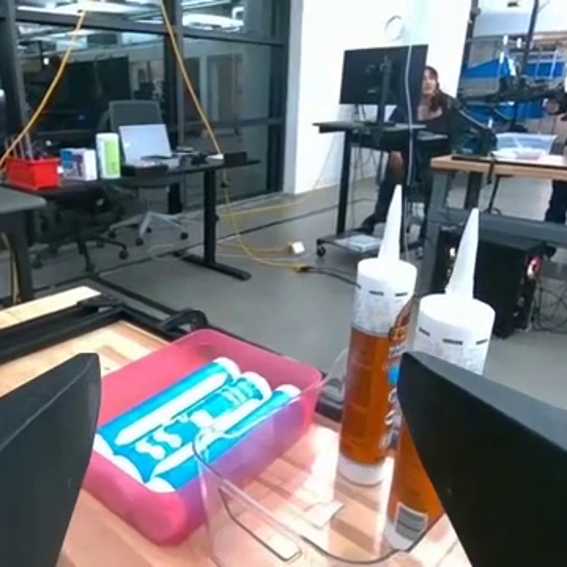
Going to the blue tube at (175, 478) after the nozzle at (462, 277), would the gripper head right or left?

left

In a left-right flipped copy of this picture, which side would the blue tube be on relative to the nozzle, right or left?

right

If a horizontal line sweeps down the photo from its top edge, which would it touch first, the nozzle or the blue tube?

the nozzle

